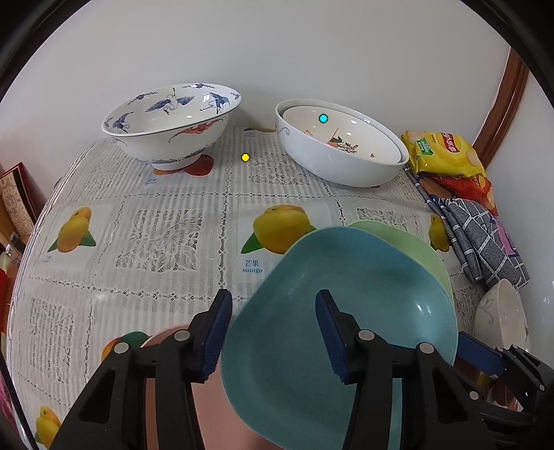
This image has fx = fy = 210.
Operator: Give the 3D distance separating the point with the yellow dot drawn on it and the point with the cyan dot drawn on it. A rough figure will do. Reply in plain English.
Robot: They're about 156 millimeters apart.
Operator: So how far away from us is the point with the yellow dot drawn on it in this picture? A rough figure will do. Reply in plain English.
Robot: 277 millimeters from the camera.
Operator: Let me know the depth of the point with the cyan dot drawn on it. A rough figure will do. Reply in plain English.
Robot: Depth: 310 millimeters.
